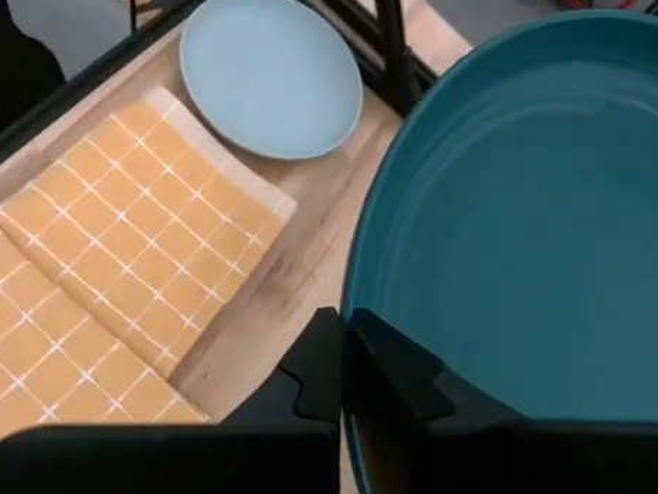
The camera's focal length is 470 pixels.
Tell me the distance from the camera to the pale blue plate near (271, 69). Report lengths in millimetres.
Answer:
478 millimeters
What's the distance to the point at (329, 405) from the camera position (millimetres)?
Answer:
62 millimeters
How far from the dark teal plate near (555, 231) is the orange checked cloth near (108, 274) (millimetres)?
Answer:
336 millimeters
160 millimeters: is the orange checked cloth near (108, 274) farther than that from the camera?
Answer:
yes
Let me know the depth of the dark teal plate near (555, 231). Report lengths in millimetres.
Answer:
148 millimeters
